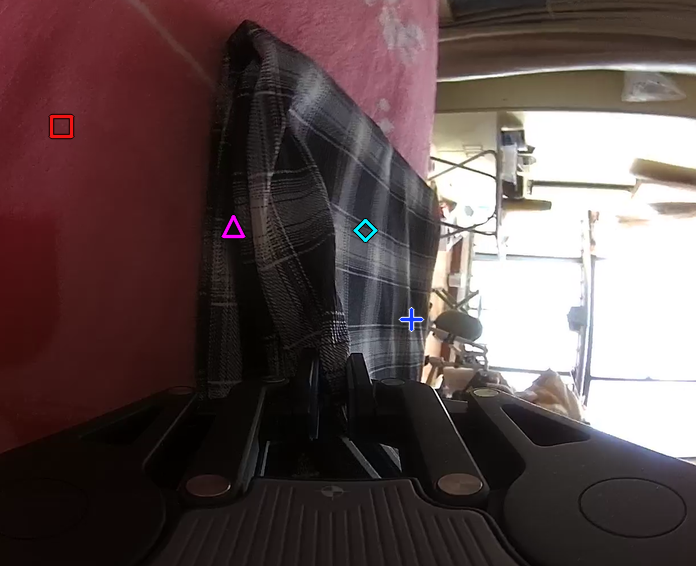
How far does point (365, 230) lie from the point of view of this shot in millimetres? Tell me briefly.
I'd say 266mm.

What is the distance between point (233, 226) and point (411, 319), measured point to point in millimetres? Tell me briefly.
Around 225mm.

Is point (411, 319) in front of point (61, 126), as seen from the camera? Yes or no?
no

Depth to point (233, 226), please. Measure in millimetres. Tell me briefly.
Its depth is about 155mm.

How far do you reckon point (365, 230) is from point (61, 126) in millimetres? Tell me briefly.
~193mm

